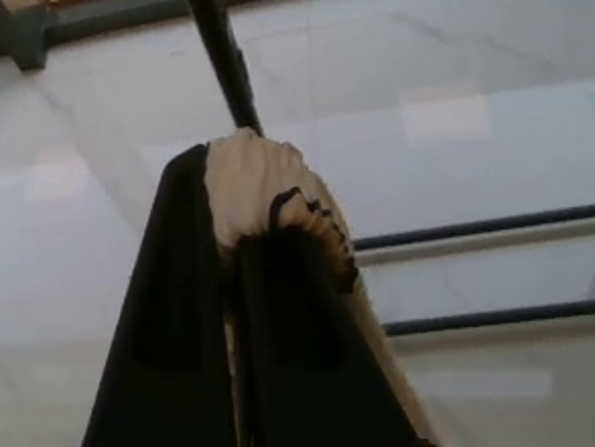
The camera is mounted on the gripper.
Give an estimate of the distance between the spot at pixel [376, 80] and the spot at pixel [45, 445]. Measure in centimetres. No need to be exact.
66 cm
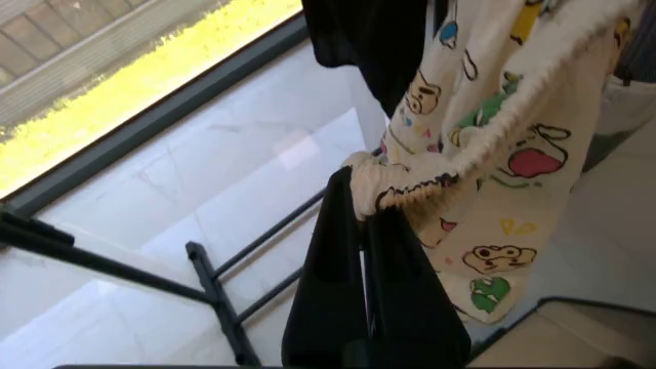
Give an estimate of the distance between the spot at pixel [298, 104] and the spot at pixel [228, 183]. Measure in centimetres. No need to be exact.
28 cm
